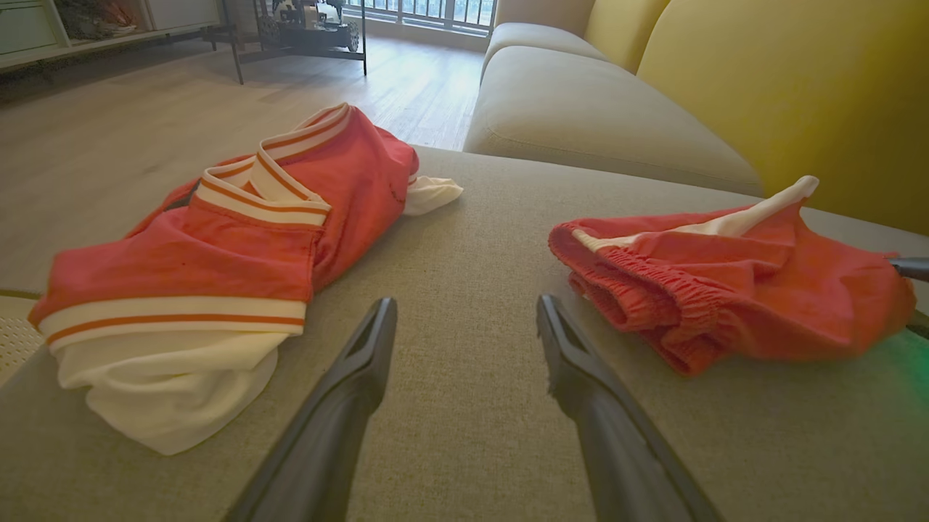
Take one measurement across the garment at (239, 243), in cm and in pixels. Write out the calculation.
True span ≈ 23.9 cm
Edge pixels: (88, 394), (366, 118)
Span in the image = √((366 - 88)² + (394 - 118)²) = 392 px
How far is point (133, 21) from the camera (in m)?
1.672
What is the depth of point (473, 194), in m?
0.343
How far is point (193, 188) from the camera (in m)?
0.252
